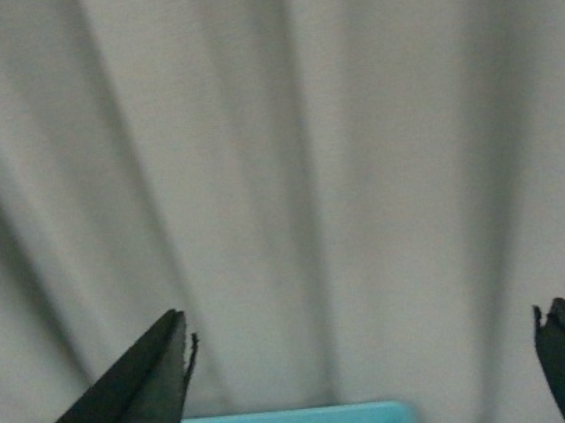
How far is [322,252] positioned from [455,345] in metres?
0.133

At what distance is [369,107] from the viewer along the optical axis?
25.6cm

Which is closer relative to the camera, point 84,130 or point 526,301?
point 84,130

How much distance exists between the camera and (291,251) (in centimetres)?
33.0

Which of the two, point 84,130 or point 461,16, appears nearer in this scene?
point 461,16

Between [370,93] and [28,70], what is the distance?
6.46 inches

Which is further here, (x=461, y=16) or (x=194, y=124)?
(x=194, y=124)

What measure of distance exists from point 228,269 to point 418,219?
11.6 centimetres

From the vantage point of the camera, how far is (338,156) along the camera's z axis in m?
0.269

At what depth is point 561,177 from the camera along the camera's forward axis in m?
0.265

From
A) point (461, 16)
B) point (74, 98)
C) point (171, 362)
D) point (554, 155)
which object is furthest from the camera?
point (74, 98)

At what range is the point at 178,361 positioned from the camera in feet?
0.314

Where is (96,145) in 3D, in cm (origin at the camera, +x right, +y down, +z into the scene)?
(-10.0, -3.6, 30.0)

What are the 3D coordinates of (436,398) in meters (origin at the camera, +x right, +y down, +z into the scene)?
(0.114, 0.139, 0.412)

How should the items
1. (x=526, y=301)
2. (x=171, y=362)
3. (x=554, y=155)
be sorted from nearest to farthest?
(x=171, y=362)
(x=554, y=155)
(x=526, y=301)

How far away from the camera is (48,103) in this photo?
27.7 centimetres

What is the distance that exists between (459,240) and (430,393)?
15.1 cm

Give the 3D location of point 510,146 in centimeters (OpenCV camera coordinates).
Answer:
(11.0, -3.1, 26.4)

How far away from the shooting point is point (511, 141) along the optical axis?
0.262 meters

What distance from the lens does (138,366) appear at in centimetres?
8.4

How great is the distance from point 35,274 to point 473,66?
0.951ft

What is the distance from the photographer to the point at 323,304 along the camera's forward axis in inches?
13.33
